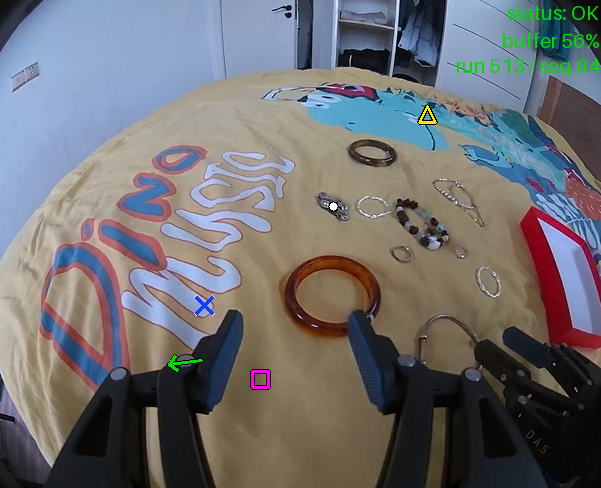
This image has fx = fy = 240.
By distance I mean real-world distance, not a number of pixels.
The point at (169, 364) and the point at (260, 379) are 0.086 metres apart.
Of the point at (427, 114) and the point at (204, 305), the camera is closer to the point at (204, 305).
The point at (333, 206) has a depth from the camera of 0.263 metres.
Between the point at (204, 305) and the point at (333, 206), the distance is 0.170 metres.
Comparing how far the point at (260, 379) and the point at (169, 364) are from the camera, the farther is the point at (260, 379).
